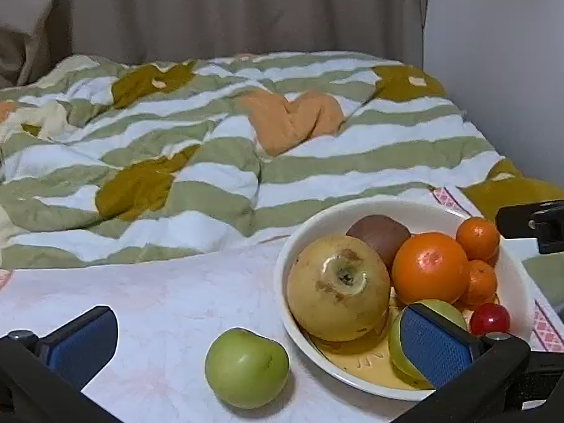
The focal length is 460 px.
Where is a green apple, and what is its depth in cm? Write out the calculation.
Position in the image: (246, 367)
Edge pixels: (205, 356), (284, 387)
Size in the image = √((284 - 205)² + (387 - 356)²) = 85 px
Real size ≈ 5.3 cm
Distance = focal length × real size / size in the image = 460 × 5.3 / 85 = 28.7 cm
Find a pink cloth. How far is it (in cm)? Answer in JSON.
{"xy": [147, 307], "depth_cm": 36.1}
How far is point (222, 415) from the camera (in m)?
0.284
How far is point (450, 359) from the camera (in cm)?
11.0
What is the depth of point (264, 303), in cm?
36.0
